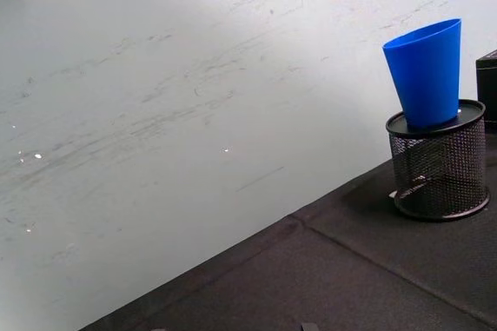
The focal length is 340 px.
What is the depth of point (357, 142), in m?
0.79
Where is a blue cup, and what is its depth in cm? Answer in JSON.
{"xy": [422, 56], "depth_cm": 29.4}
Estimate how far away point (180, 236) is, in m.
0.73
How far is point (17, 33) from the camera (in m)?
0.54
